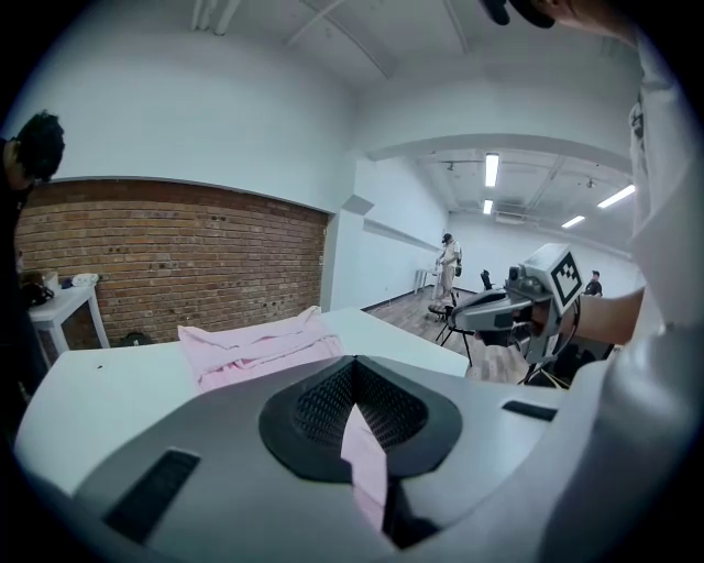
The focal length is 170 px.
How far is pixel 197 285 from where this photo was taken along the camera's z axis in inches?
39.53

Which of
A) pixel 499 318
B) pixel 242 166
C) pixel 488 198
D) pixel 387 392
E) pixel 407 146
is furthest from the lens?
pixel 488 198

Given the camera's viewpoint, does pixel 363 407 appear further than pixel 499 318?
No

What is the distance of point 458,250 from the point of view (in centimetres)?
384.4

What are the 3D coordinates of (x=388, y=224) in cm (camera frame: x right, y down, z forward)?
(60.0, -87.3, 265.5)

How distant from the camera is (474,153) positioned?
219.8 centimetres

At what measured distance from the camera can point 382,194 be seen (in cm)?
235.1

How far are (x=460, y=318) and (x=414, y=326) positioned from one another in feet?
8.46

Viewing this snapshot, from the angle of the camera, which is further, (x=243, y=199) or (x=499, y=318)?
(x=243, y=199)

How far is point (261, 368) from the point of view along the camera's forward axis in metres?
0.35

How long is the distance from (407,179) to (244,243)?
3013 mm

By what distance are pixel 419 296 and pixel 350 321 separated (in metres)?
4.11

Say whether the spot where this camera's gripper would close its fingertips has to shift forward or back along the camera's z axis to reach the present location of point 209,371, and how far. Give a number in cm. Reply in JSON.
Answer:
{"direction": "forward", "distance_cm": 17.0}

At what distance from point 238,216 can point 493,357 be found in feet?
10.67

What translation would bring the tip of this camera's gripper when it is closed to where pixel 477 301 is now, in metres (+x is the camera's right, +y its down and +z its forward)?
(0.180, -0.016, 0.104)

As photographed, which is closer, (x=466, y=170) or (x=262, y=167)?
(x=262, y=167)

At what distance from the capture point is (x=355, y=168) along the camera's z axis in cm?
152.8

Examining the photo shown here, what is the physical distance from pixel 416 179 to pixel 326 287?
3.04 metres

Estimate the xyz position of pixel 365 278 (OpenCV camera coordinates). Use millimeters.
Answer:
(212, 23, 2678)

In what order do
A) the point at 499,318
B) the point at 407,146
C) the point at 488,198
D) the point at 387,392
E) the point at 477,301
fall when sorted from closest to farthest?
the point at 387,392 < the point at 499,318 < the point at 477,301 < the point at 407,146 < the point at 488,198

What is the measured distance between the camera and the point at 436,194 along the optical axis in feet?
13.95

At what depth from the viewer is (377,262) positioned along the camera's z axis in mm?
2851

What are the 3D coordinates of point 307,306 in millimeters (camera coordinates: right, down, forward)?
(-531, 341, 1897)

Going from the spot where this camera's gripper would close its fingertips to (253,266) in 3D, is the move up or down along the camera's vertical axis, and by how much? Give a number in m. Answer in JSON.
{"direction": "up", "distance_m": 0.147}

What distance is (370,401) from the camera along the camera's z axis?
0.08 metres

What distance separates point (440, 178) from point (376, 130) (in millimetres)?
3023

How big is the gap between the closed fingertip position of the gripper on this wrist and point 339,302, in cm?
191.2
